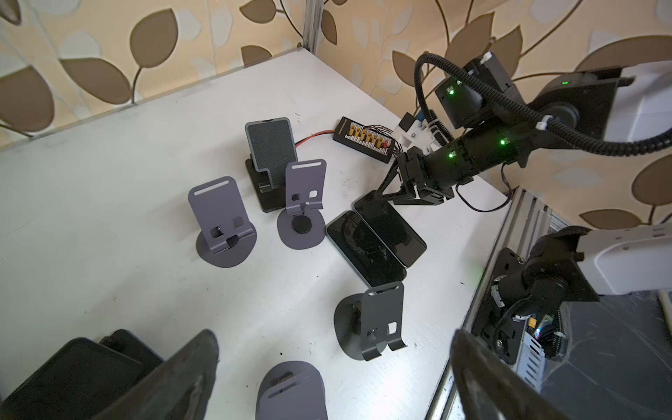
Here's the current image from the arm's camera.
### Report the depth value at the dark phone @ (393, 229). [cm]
About 44.2 centimetres

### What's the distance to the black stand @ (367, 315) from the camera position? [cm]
About 27.3 centimetres

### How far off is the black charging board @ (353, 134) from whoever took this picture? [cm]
About 53.6 centimetres

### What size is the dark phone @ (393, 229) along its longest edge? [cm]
About 14.6 centimetres

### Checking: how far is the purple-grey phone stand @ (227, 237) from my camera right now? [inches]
About 12.5 inches

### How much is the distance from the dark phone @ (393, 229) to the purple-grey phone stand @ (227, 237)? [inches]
About 11.2 inches

